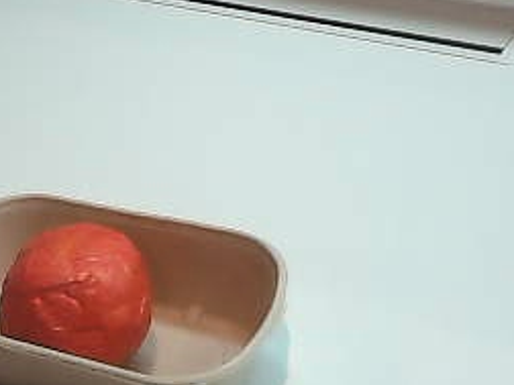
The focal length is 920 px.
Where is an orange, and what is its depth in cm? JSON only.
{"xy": [78, 290], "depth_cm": 41.7}
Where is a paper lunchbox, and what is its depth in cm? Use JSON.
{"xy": [227, 381], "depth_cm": 39.8}
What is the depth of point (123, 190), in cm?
60.3
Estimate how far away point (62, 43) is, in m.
0.82
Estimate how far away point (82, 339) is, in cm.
41.4
